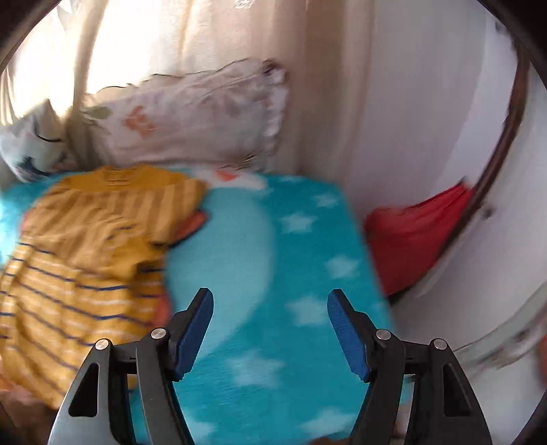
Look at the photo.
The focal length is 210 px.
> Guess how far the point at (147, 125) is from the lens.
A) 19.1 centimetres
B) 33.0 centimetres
B) 33.0 centimetres
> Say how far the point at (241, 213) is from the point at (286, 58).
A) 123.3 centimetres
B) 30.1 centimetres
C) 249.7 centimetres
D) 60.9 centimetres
B) 30.1 centimetres
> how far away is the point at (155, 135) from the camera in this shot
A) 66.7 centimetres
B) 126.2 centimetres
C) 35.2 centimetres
C) 35.2 centimetres
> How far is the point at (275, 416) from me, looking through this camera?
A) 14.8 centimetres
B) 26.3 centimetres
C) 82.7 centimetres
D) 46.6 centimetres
A) 14.8 centimetres
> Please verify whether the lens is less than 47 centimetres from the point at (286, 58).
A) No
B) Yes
B) Yes
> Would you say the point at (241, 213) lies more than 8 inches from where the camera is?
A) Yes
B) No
A) Yes
